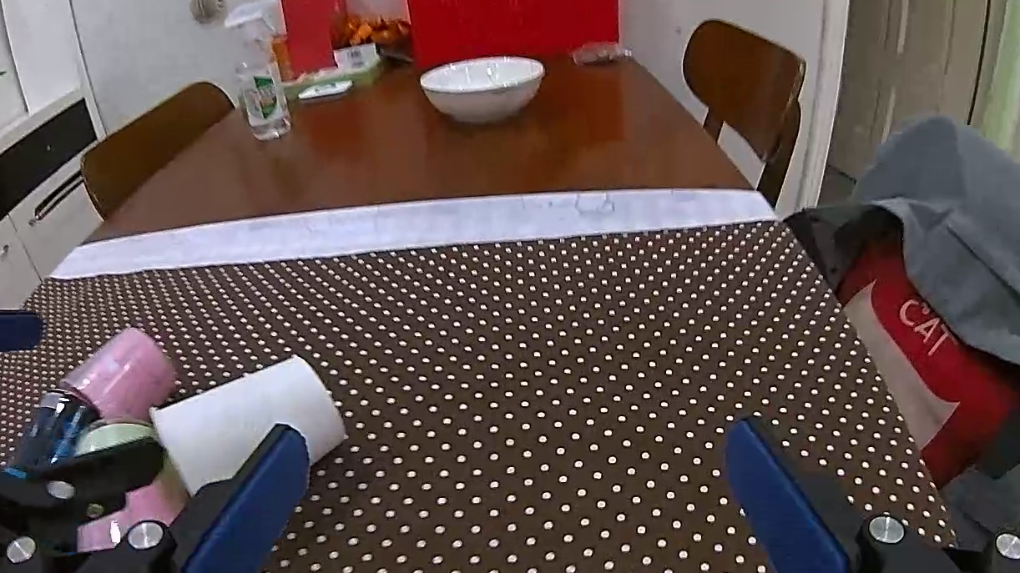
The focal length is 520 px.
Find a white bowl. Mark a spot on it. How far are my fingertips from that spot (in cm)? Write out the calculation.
Where the fingertips would meet: at (521, 421), depth ≈ 12.9 cm
White bowl: at (479, 90), depth ≈ 60.6 cm
Forward = object depth - fingertip depth = 60.6 - 12.9 = 47.7 cm
Right of the fingertips ≈ -4.8 cm
Down from the fingertips ≈ -27.1 cm
Total distance = sqrt(forward^2 + right^2 + down^2) = sqrt(47.7^2 + (-4.8)^2 + (-27.1)^2) = 55.1 cm
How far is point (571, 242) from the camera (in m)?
0.41
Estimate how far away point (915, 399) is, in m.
0.41
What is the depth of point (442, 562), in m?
0.21
